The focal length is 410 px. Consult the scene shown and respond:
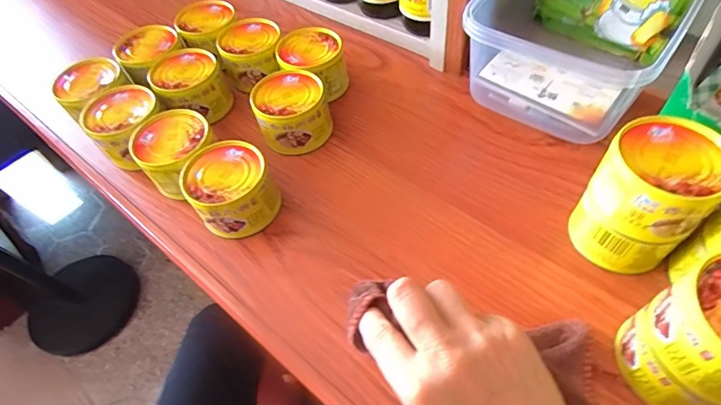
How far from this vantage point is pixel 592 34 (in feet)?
1.487

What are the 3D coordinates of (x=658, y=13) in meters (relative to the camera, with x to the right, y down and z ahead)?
(0.289, -0.183, 0.393)

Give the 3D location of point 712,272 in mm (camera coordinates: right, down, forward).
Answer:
(189, 38, 213)

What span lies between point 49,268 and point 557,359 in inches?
74.65

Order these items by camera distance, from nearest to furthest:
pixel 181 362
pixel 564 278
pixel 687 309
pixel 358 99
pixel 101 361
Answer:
1. pixel 687 309
2. pixel 564 278
3. pixel 358 99
4. pixel 181 362
5. pixel 101 361

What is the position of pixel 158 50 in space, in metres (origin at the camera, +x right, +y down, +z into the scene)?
(-0.235, -0.177, 0.495)

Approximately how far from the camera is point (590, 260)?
0.320 meters

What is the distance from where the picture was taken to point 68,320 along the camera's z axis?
134.1 centimetres

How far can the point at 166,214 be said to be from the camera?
40.6cm

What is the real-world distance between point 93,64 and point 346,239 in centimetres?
37.0

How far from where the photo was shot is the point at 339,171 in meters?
0.402

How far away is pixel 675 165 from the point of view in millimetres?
256

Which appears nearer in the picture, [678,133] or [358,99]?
[678,133]

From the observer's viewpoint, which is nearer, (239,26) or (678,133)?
(678,133)

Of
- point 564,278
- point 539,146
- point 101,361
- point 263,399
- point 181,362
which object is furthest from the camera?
point 101,361

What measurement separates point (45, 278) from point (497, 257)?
1.542 m

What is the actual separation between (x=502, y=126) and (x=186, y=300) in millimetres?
1167

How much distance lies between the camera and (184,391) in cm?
57.7

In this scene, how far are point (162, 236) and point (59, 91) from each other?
247 mm

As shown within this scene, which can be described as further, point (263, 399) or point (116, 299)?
point (116, 299)

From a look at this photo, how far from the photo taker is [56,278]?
4.604 feet

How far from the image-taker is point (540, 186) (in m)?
0.372

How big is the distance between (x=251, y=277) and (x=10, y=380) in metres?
1.572
